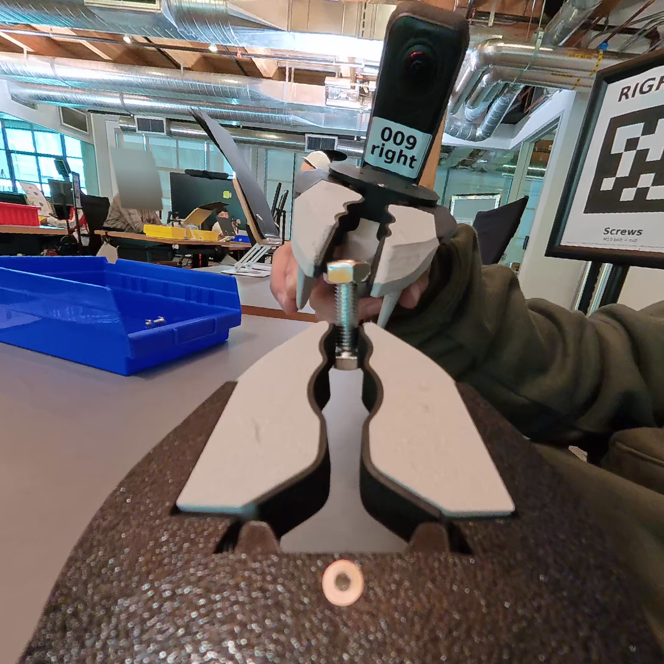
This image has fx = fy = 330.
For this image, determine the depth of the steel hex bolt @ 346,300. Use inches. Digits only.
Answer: 5
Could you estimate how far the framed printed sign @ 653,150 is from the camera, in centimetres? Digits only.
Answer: 52
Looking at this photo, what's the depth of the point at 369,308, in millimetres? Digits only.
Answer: 222
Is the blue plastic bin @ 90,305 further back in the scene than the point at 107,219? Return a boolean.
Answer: False
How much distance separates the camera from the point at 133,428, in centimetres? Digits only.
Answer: 29
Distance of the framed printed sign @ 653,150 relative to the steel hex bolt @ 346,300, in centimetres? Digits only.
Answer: 69
